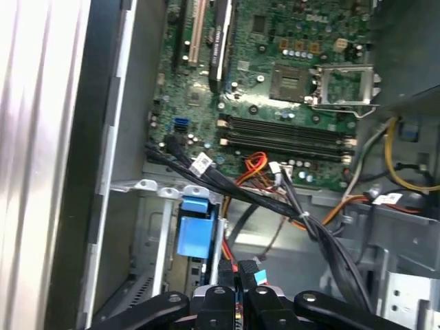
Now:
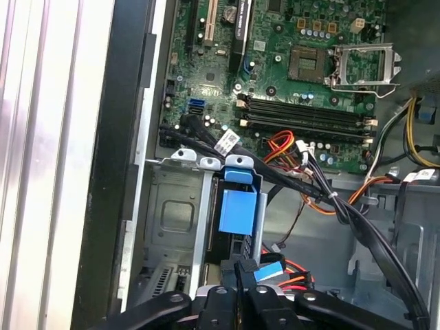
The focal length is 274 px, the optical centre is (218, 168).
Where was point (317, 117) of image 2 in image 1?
[297, 135]
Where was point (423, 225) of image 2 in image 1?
[388, 247]
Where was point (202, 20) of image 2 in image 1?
[187, 42]
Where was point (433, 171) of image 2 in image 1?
[400, 196]
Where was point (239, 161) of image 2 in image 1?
[196, 191]
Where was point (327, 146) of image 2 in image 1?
[306, 164]
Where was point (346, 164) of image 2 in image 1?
[326, 181]
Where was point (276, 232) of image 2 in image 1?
[257, 244]
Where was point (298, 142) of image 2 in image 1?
[271, 164]
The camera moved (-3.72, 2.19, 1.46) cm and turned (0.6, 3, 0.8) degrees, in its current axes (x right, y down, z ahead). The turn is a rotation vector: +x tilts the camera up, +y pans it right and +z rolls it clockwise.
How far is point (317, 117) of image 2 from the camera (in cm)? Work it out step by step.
Match in image 1: (297, 135)
Lens distortion: small
Without the rotation = (297, 135) rotated by (-0.6, -3, -0.8) degrees = (281, 137)
Shift in x = 281 − 317 = -36 px
Pixels from centre = 281 − 218 = 63 px
Depth = (focal length × move right − pixels from centre × move ahead) / shift = (274 × (-3.72) − 63 × 1.46) / (-36) = (-1019.28 − 91.98) / (-36) = -1111.26 / (-36) = 30.9 cm
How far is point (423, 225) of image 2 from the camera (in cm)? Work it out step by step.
Match in image 1: (388, 247)
Lens distortion: small
Without the rotation = (388, 247) rotated by (-0.6, -3, -0.8) degrees = (370, 245)
Shift in x = 370 − 423 = -53 px
Pixels from centre = 370 − 218 = 152 px
Depth = (focal length × move right − pixels from centre × move ahead) / shift = (274 × (-3.72) − 152 × 1.46) / (-53) = (-1019.28 − 221.92) / (-53) = -1241.2 / (-53) = 23.4 cm
